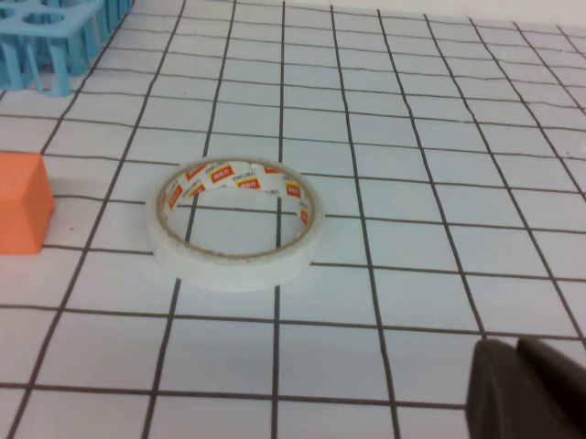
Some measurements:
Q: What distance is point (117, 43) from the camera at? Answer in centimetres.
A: 47.2
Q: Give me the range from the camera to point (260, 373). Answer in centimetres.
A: 24.2
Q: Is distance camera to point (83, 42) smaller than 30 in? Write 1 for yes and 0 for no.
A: 1
